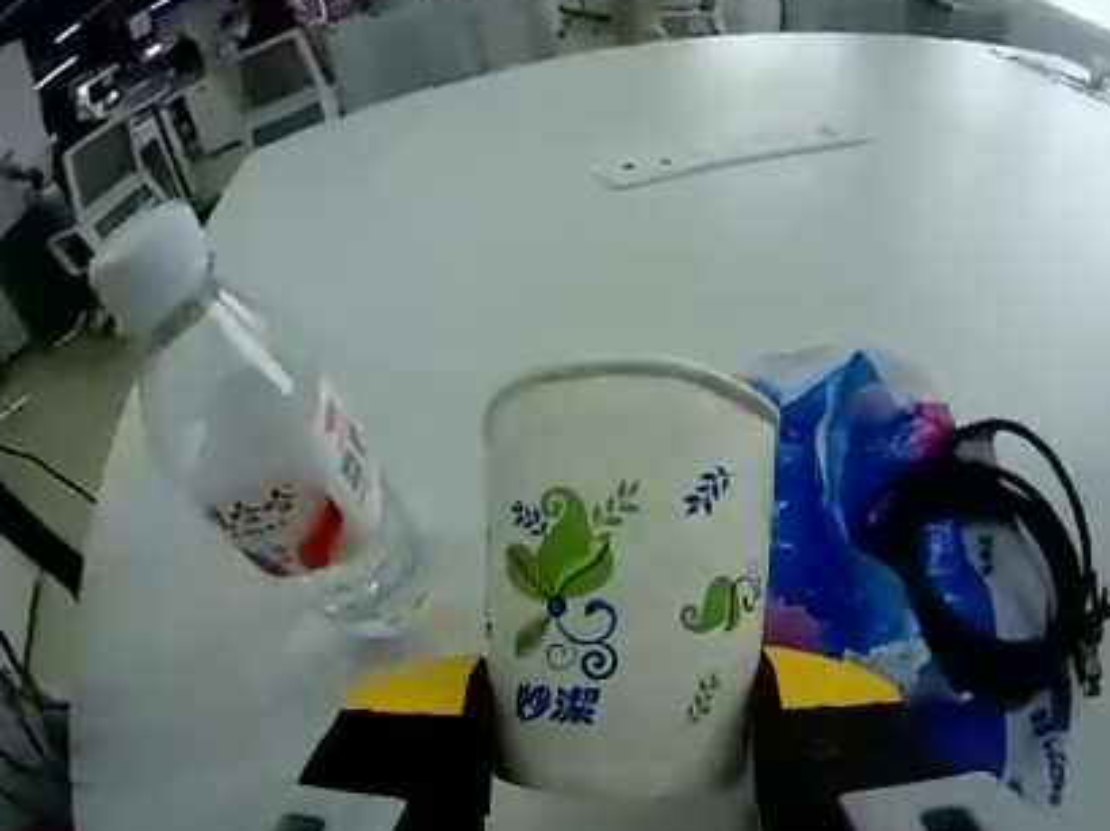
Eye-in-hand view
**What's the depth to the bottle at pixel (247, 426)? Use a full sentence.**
The range from the camera to the bottle at pixel (247, 426) is 12.3 centimeters.

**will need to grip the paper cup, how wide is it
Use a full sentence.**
The span of the paper cup from edge to edge is 5.3 centimeters.

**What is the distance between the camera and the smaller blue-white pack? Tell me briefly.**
The depth at the smaller blue-white pack is 21.4 centimeters.

